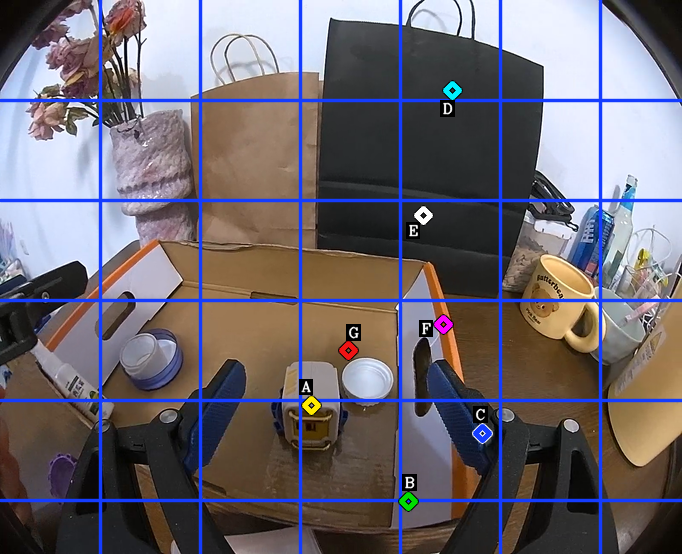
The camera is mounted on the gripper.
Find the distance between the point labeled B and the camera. 11.4 cm
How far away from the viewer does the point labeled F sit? 17.4 cm
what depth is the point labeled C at 6.2 cm
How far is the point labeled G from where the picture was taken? 24.0 cm
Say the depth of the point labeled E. 27.4 cm
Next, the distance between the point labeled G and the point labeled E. 16.8 cm
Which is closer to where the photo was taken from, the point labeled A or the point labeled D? the point labeled A
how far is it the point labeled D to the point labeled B 34.7 cm
